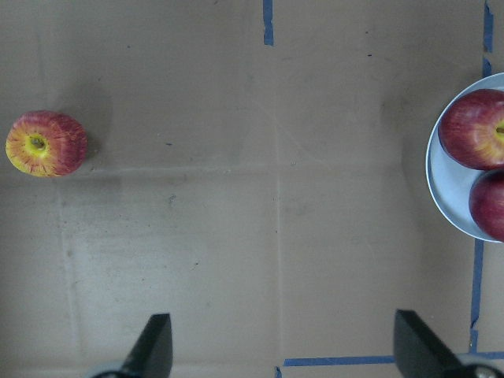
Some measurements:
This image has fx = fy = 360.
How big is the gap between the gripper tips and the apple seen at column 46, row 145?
about 299 millimetres
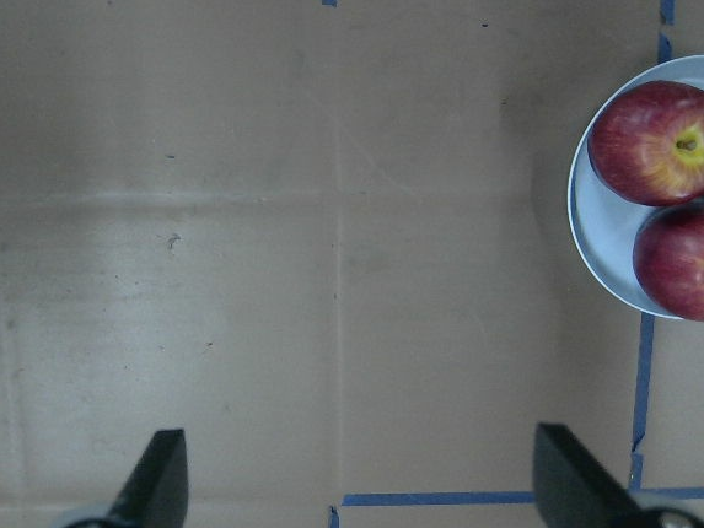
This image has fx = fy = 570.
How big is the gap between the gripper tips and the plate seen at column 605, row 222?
about 320 millimetres
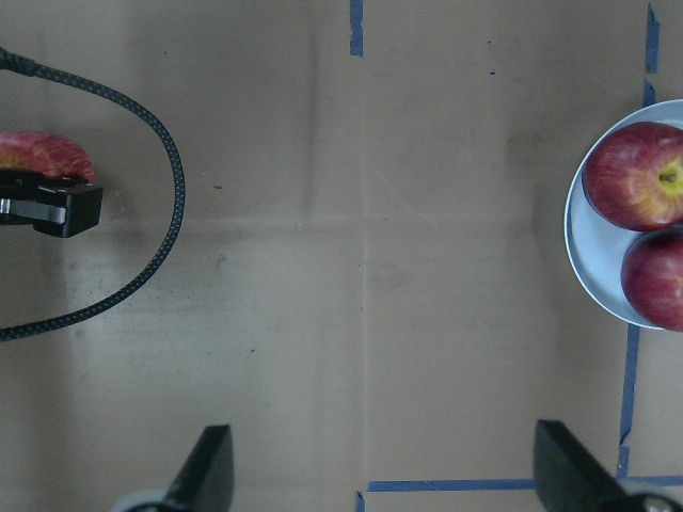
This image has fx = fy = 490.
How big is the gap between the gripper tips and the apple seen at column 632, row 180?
about 278 millimetres
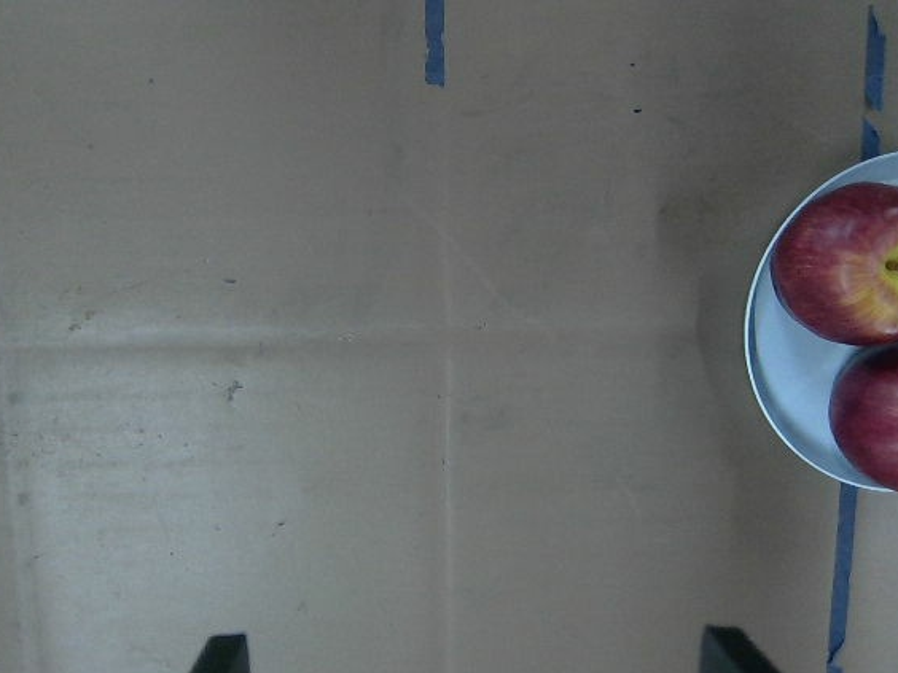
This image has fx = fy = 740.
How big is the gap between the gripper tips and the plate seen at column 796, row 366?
about 321 millimetres
